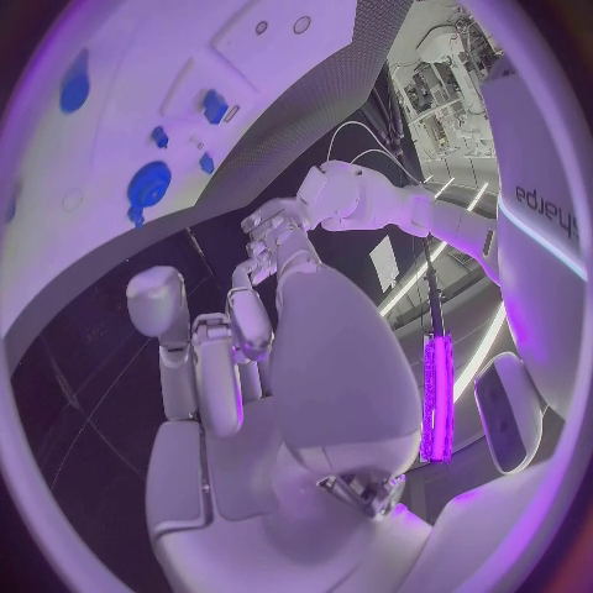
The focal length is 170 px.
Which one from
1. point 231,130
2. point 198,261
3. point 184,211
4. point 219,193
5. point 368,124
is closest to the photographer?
point 231,130

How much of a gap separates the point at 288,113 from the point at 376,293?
1168mm

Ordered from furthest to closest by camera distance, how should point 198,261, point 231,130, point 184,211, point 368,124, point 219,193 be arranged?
point 198,261
point 368,124
point 219,193
point 184,211
point 231,130

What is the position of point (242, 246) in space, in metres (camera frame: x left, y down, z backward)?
(0.295, -0.238, -0.962)

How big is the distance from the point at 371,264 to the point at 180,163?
120.3cm

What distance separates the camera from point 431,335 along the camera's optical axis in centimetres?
50.1

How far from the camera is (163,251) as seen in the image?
679mm

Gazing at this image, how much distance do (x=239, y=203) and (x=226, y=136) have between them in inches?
16.14

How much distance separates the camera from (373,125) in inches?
18.98

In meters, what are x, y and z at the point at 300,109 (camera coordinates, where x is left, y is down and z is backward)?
(-0.019, -0.317, -0.267)

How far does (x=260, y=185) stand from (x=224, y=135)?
0.427 m

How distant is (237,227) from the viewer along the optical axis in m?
0.936

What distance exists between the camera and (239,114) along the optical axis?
169 mm

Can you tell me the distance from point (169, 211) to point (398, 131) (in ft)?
2.536

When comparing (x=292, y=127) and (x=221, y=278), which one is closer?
(x=292, y=127)

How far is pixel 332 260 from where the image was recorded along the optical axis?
3.530ft

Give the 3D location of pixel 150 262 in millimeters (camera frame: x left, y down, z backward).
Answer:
(665, -125, -607)

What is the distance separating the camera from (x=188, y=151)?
167mm

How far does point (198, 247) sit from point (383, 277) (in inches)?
51.17

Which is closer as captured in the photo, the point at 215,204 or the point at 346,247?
the point at 215,204

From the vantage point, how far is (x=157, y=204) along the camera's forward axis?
19.8cm

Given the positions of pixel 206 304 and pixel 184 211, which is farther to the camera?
pixel 206 304

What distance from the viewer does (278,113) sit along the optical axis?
0.238 metres
